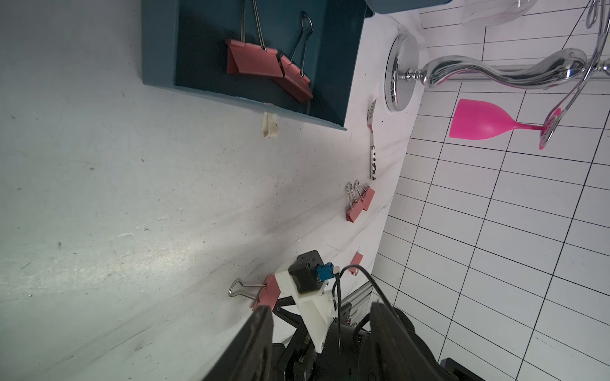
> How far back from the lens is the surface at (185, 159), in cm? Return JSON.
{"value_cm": 18.8}
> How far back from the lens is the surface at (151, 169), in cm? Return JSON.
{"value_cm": 17.0}
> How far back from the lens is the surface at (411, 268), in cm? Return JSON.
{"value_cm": 75.2}
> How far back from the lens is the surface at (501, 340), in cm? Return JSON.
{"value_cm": 60.2}
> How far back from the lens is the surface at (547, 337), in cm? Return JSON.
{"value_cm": 54.8}
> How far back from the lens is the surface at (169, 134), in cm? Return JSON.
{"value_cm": 17.4}
